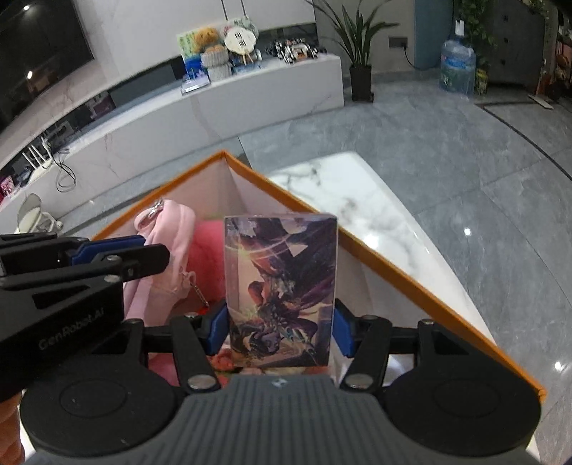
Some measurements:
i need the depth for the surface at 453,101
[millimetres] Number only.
1305
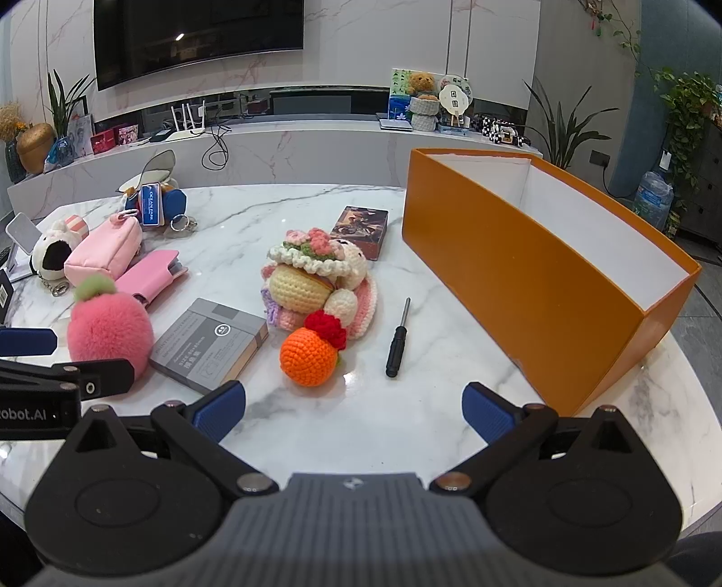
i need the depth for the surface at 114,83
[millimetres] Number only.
1202
